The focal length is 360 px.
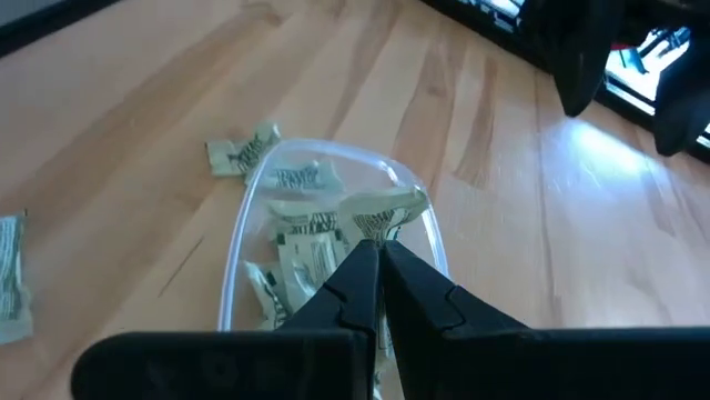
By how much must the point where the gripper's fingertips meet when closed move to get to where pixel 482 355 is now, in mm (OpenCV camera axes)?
(6, 2, -62)

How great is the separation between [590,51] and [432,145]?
17.0cm

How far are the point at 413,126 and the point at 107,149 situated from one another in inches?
8.71

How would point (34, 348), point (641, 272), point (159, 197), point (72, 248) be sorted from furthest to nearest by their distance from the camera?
point (641, 272), point (159, 197), point (72, 248), point (34, 348)

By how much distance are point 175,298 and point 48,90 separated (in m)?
0.145

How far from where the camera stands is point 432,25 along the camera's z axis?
0.439m

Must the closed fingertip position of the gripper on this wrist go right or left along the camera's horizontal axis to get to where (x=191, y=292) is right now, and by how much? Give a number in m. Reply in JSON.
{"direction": "left", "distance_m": 0.088}

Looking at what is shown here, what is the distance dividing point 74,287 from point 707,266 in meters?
0.514

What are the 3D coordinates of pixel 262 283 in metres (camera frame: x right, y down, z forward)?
(-0.042, 0.040, 0.170)

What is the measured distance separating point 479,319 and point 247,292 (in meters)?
0.143

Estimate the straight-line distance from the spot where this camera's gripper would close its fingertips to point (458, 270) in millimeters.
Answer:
147

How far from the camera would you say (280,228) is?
19.5 centimetres

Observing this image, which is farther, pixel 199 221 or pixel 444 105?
pixel 444 105

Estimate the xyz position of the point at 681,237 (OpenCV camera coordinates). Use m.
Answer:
(0.339, 0.040, 0.369)

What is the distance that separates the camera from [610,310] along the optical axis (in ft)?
0.888

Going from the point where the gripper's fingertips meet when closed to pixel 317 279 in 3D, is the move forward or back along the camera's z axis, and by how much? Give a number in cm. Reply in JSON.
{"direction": "forward", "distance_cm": 7.3}

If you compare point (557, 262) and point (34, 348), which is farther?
point (557, 262)

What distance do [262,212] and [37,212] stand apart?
103mm

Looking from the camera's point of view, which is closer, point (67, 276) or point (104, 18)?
point (67, 276)

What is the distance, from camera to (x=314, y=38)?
33.1cm

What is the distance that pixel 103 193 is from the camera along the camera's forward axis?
0.183 meters

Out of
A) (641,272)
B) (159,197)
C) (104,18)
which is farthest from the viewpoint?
(641,272)

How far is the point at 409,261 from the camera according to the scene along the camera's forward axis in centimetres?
9.0

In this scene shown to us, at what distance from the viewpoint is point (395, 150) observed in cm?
28.4

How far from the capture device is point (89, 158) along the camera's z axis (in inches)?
7.52

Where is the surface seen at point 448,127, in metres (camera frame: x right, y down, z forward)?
(0.087, -0.065, 0.329)

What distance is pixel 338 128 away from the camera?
0.275 meters
